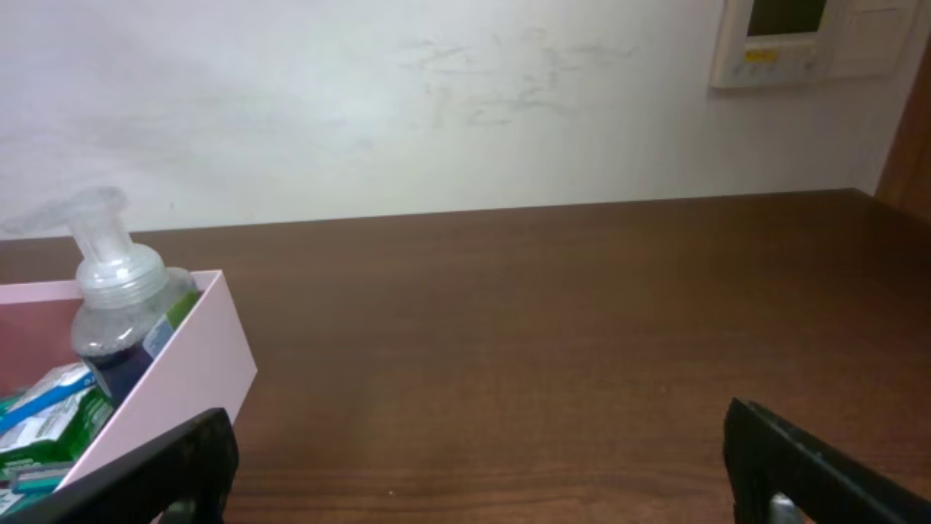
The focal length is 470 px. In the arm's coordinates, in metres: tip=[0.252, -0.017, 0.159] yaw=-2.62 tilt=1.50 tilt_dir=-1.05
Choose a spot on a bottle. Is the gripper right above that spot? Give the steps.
Bottle: at (140, 293)
Going straight down, the gripper lands: below the image
Error right in the image ~ -0.184 m
Error up in the image ~ 0.154 m
Image right, in the arm's axes = (cos(yaw), sin(yaw)) = (cos(-2.62), sin(-2.62)) = (-0.867, -0.498)
Image up, in the arm's axes = (-sin(yaw), cos(yaw)) = (0.498, -0.867)
Move = error right * image right + error up * image up = -0.184 * (-0.867, -0.498) + 0.154 * (0.498, -0.867) = (0.236, -0.042) m
Goal = tip + move = (0.252, -0.017) + (0.236, -0.042) = (0.488, -0.059) m
Length of the move = sqrt(0.236**2 + (-0.042)**2) = 0.240 m
Lined up (within 0.02 m)? 0.240 >= 0.02, so no
